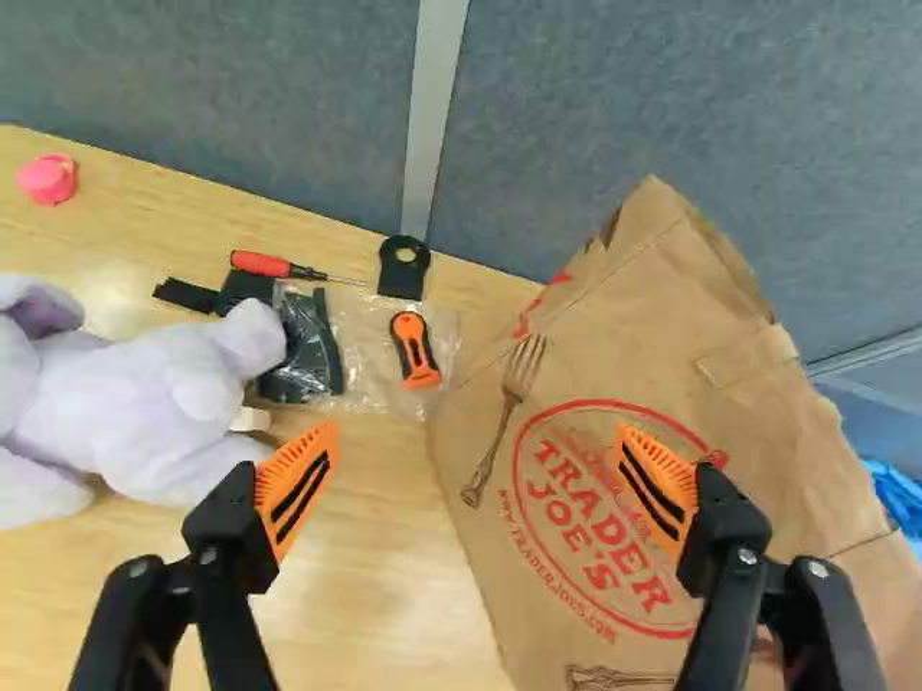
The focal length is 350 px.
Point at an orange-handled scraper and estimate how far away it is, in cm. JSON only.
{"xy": [415, 350], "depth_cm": 45.9}
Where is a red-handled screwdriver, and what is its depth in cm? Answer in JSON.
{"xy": [261, 262], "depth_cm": 43.3}
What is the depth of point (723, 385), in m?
0.21
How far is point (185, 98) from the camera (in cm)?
41.6
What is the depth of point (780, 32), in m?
0.27
